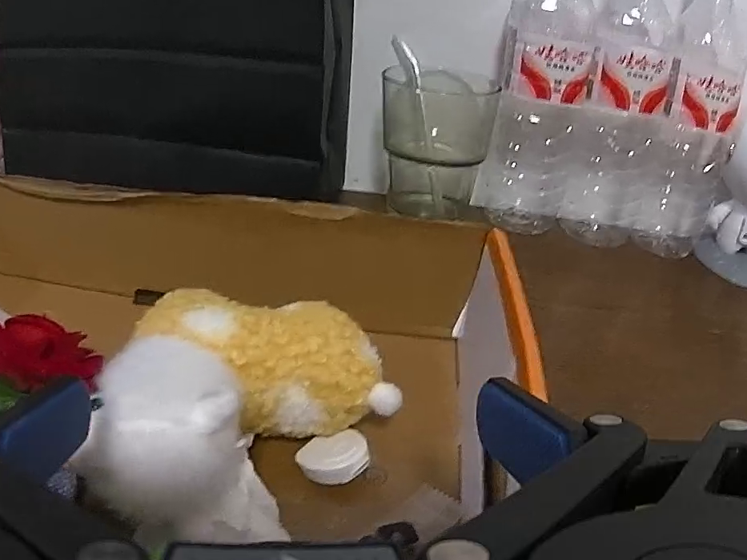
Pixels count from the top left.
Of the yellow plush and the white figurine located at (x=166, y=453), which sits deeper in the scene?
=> the yellow plush
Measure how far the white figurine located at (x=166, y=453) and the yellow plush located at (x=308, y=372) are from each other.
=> 7.4 centimetres
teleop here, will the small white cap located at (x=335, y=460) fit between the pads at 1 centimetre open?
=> nope
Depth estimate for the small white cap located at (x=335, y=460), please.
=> 22.9 centimetres
